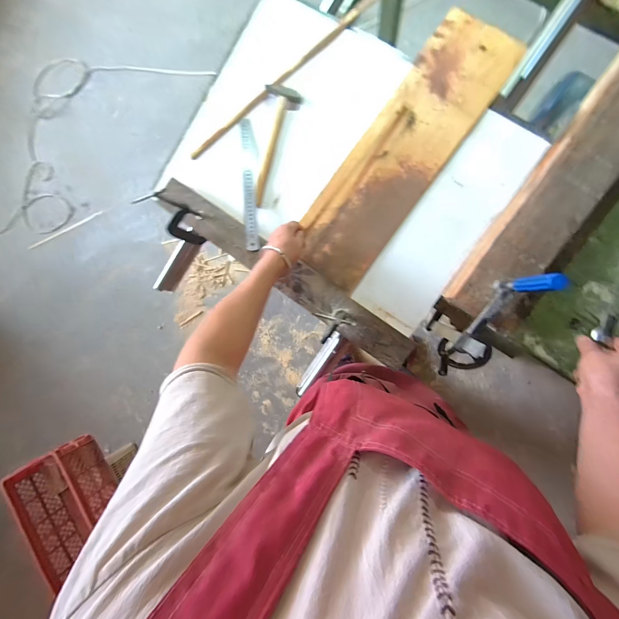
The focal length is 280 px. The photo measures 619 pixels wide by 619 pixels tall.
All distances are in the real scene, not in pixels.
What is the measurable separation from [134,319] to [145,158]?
2.972ft

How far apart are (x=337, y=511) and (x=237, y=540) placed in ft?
0.227

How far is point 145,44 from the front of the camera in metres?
1.522

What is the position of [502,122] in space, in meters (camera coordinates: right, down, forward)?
(0.408, -0.394, 0.602)

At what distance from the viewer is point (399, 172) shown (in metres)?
0.636

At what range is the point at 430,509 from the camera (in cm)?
21.1

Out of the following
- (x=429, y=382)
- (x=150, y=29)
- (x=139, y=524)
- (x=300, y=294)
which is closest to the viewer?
(x=139, y=524)

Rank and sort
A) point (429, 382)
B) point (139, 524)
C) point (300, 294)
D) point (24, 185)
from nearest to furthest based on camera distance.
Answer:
point (139, 524)
point (300, 294)
point (429, 382)
point (24, 185)

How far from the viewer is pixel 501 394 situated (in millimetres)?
1339

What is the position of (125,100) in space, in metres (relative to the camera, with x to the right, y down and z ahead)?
(-1.010, -1.145, 1.564)

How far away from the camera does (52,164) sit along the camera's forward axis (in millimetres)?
1638

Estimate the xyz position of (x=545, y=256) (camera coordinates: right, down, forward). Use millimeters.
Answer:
(474, -107, 572)

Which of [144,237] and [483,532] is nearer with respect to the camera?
[483,532]

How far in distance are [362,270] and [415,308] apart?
149 mm

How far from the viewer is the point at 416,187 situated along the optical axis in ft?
2.084

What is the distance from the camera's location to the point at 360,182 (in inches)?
25.72

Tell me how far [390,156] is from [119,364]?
1820mm

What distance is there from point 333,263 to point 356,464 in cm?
46.9

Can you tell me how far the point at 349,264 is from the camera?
64.6 cm

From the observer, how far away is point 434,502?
0.226m

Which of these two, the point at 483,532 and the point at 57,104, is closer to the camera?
the point at 483,532

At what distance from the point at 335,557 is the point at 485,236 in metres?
0.657

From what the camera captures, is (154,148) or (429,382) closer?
(429,382)
